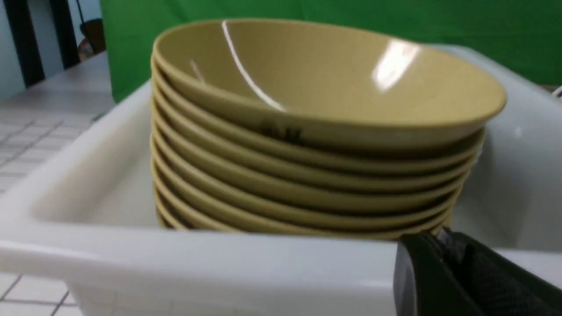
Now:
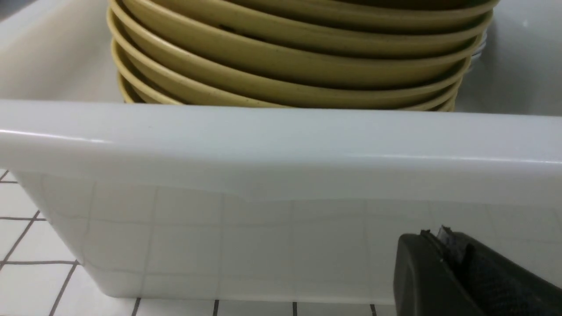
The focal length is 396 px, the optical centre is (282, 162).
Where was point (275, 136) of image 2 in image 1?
[291, 259]
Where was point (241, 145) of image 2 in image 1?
[262, 267]
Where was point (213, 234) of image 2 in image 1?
out of view
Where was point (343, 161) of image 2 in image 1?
[348, 285]
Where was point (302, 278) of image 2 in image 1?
out of view
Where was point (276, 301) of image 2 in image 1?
out of view
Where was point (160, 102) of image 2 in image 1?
[188, 209]
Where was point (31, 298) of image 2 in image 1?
out of view
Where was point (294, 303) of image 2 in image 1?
out of view
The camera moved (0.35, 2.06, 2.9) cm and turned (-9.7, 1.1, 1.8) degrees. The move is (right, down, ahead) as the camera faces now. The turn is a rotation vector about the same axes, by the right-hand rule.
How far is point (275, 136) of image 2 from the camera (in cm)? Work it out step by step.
Same point in image 1: (291, 259)
Lens distortion: small
Without the rotation = (291, 259) rotated by (9.7, -1.1, -1.8) degrees = (285, 190)
Disparity in y = 190 - 136 = 54 px
Pixels from centre = 190 - 162 = 28 px
Depth = (focal length * move down - pixels from centre * move ahead) / disparity = (396 * 2.06 - 28 * 2.9) / 54 = (815.76 - 81.2) / 54 = 734.56 / 54 = 13.6 cm
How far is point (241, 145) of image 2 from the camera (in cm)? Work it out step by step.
Same point in image 1: (262, 267)
Lens distortion: small
Without the rotation = (262, 267) rotated by (9.7, -1.1, -1.8) degrees = (257, 198)
Disparity in y = 198 - 145 = 53 px
Pixels from centre = 198 - 162 = 36 px
Depth = (focal length * move down - pixels from centre * move ahead) / disparity = (396 * 2.06 - 36 * 2.9) / 53 = (815.76 - 104.4) / 53 = 711.36 / 53 = 13.4 cm
